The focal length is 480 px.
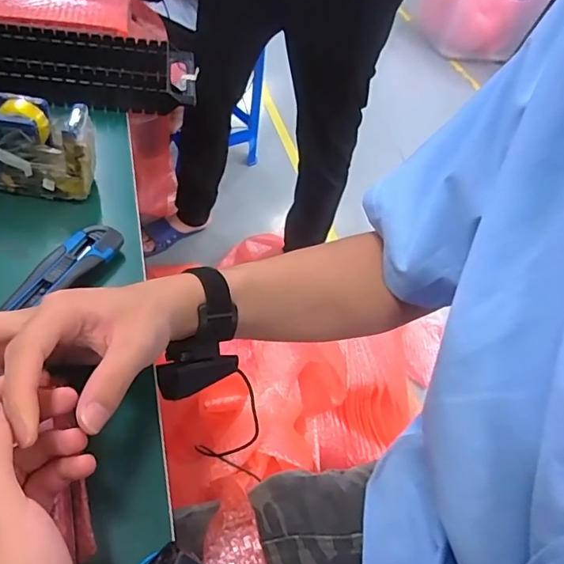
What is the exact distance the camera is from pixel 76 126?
40.4 centimetres

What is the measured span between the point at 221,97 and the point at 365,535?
1102 mm

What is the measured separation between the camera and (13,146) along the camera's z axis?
1.312ft

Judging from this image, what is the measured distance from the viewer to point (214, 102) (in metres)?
1.261

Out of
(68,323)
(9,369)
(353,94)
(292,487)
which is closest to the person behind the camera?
(9,369)

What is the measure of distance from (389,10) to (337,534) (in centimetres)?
84.6

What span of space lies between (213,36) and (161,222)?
53.6cm

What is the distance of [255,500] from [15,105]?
0.412 m

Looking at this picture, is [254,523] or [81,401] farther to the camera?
[254,523]

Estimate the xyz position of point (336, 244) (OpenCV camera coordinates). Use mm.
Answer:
(44, -33, 458)

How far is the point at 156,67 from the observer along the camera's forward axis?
0.626 meters

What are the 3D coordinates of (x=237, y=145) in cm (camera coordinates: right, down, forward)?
(-16.9, -47.4, 170.2)

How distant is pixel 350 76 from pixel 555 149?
840 millimetres

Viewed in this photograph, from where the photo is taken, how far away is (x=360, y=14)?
919mm

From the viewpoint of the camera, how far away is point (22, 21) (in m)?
0.602

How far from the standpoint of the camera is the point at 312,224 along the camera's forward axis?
135.6 cm

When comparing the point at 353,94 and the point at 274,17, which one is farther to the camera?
the point at 353,94

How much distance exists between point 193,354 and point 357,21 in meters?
0.790

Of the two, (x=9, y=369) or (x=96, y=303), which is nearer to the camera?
(x=9, y=369)

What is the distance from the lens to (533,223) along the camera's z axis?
1.013ft

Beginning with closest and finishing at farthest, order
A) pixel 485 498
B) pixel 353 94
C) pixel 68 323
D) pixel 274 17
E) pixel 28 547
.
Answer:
pixel 28 547
pixel 68 323
pixel 485 498
pixel 274 17
pixel 353 94

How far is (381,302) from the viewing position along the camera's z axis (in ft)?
1.441

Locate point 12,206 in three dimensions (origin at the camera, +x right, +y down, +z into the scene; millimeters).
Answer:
(-265, -75, 434)
